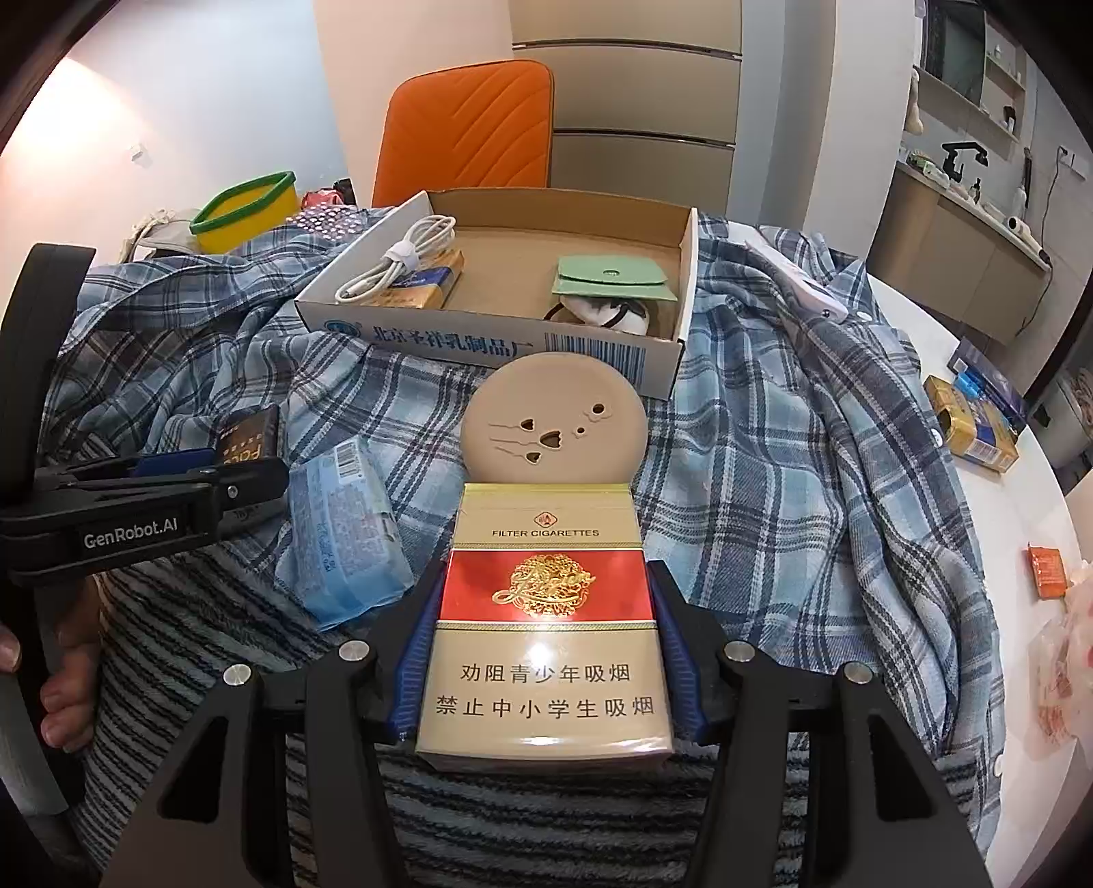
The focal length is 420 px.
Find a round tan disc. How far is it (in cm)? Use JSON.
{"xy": [555, 417], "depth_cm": 17.8}
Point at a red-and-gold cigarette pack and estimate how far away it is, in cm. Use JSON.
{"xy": [544, 667], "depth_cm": 8.6}
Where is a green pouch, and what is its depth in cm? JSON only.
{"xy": [582, 275], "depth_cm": 23.4}
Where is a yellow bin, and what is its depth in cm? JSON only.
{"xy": [252, 207], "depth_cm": 30.7}
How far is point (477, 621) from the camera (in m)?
0.095
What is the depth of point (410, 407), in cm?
21.4
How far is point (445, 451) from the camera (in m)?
0.193
